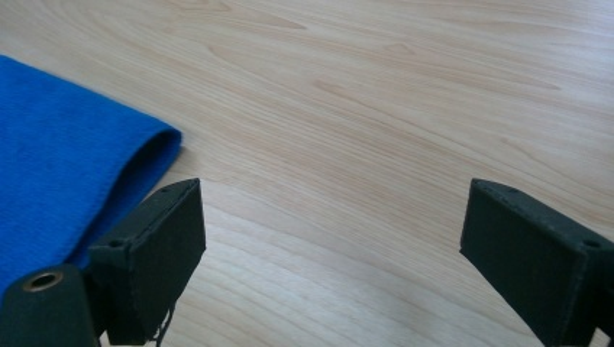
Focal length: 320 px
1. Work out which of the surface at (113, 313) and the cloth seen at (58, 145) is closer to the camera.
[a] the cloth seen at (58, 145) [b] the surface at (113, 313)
b
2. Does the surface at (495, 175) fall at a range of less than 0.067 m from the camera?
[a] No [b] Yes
a
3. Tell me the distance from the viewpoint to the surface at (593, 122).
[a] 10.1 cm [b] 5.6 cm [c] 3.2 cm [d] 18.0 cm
d
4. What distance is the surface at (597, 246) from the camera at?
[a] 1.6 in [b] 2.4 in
b
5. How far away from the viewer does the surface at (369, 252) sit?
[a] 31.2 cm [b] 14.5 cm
b
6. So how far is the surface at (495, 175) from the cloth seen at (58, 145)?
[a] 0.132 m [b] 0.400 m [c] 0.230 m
c
